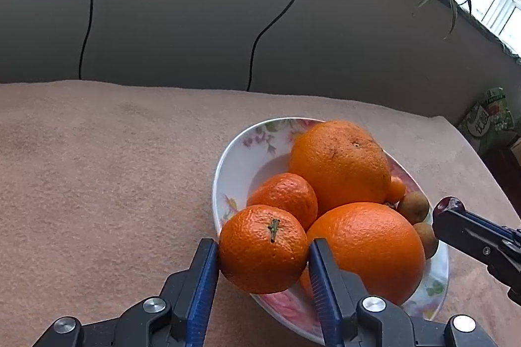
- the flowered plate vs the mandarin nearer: The mandarin.
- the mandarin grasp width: 3 cm.
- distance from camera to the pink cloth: 15 cm.
